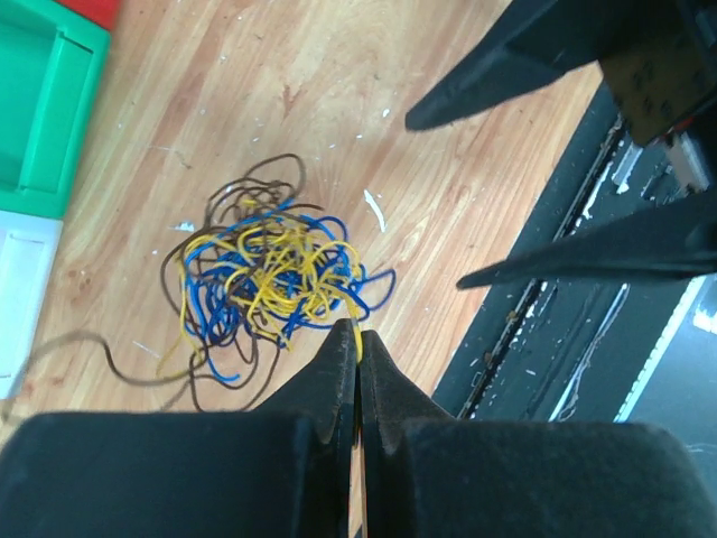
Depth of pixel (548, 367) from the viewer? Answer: about 39.8 cm
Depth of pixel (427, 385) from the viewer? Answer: about 38.5 cm
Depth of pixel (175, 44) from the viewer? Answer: about 33.1 cm
